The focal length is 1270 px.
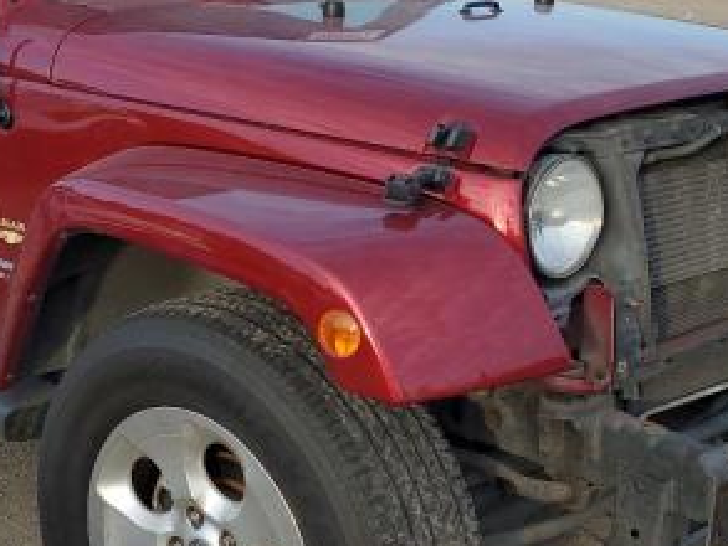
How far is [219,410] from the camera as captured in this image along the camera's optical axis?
91.1 inches

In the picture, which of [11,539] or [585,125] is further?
[11,539]

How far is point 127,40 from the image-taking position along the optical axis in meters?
2.85

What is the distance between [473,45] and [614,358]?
2.67 ft

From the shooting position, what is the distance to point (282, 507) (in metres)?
2.29

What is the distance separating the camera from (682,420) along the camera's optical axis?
2.80 m

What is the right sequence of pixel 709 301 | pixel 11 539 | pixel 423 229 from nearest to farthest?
pixel 423 229
pixel 709 301
pixel 11 539

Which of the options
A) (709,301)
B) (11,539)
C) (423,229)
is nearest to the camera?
(423,229)

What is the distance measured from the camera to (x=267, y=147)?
2559 millimetres

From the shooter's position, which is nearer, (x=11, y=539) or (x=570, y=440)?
(x=570, y=440)

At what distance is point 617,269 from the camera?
2.41 m

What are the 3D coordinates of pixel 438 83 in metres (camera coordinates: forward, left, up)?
(2.47, -0.14, 0.37)

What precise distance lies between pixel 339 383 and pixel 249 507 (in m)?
0.39

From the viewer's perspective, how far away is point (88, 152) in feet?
9.43

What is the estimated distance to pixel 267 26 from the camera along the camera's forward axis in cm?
295

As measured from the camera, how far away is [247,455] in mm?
2326

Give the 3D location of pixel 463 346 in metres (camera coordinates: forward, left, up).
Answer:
(2.14, -0.16, -0.12)

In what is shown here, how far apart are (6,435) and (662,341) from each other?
1.44 m

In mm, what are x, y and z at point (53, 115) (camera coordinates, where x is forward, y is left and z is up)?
(2927, 729, 371)

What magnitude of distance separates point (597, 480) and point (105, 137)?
1.29m

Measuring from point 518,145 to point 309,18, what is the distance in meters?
0.95

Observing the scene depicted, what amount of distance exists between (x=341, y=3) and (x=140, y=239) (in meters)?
1.08

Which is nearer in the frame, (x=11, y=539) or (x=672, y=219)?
(x=672, y=219)
